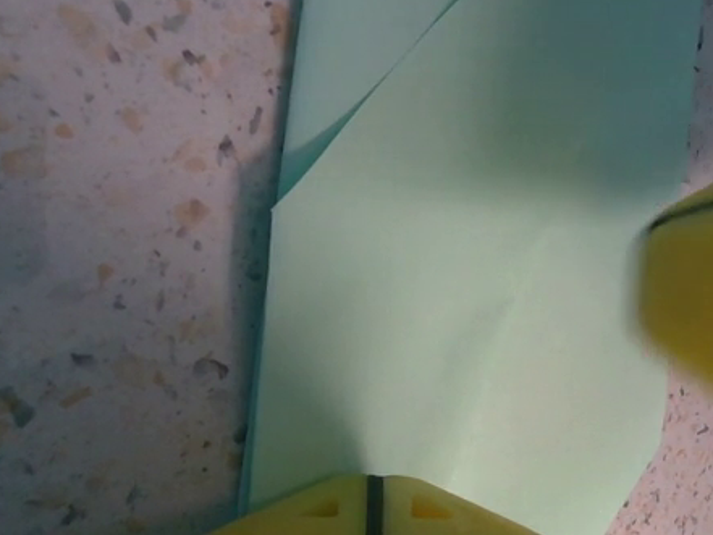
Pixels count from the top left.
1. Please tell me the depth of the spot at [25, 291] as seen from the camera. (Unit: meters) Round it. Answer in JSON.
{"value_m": 0.07}
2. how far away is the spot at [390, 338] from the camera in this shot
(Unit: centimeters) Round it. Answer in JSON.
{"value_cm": 9}
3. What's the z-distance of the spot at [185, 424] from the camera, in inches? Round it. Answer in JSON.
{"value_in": 3}
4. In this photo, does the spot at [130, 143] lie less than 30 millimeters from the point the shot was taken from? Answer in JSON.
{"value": false}
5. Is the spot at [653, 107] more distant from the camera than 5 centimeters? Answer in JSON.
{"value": true}
